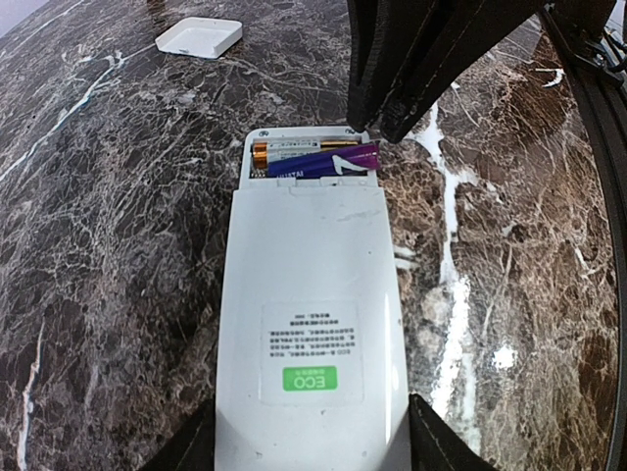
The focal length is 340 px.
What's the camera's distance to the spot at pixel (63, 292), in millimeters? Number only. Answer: 116
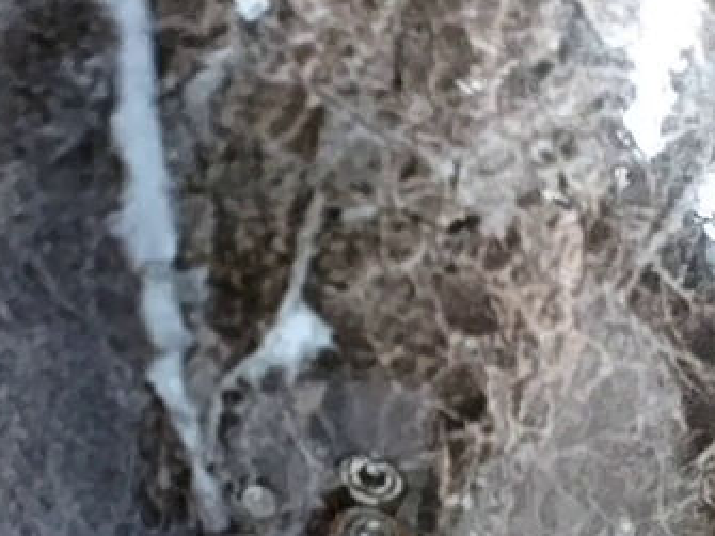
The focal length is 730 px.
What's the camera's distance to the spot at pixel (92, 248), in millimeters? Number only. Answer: 71
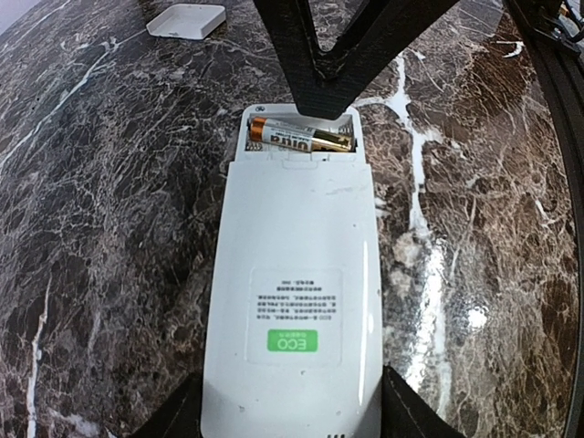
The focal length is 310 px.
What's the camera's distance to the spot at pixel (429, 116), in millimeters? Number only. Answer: 149
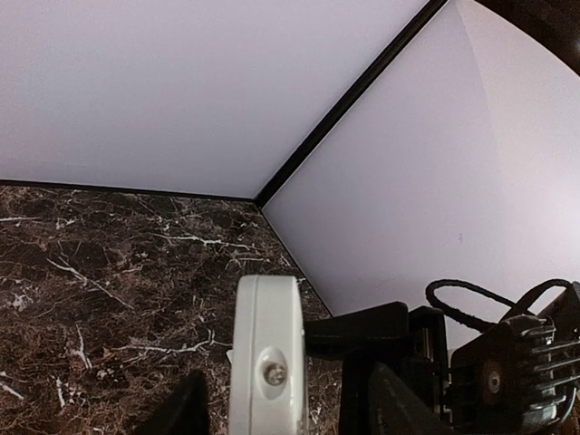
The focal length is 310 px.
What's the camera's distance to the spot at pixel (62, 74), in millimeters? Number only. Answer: 384
